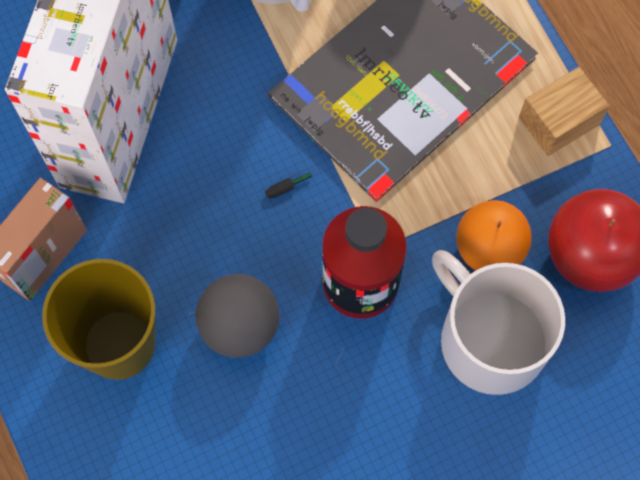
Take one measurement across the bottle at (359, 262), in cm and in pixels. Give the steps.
Actual size ≈ 6.1 cm
Edges: (322, 262), (403, 262)
Apparent size = 403 - 322 = 81 px
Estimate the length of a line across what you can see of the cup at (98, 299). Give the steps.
Actual size ≈ 8.6 cm
Edges: (98, 259), (98, 374)
Apparent size = 374 - 259 = 115 px
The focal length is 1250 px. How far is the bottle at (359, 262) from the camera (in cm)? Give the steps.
Depth = focal length × actual size / apparent size = 1250 × 6.1 / 81 = 94.1 cm
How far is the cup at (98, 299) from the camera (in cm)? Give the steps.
Depth = focal length × actual size / apparent size = 1250 × 8.6 / 115 = 93.5 cm
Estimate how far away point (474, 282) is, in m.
0.977
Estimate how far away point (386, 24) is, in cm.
109.8
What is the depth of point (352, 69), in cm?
108.4
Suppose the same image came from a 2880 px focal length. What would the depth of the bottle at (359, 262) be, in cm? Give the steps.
Depth = focal length × actual size / apparent size = 2880 × 6.1 / 81 = 216.9 cm
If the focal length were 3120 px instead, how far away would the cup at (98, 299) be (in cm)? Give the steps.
Depth = focal length × actual size / apparent size = 3120 × 8.6 / 115 = 233.3 cm
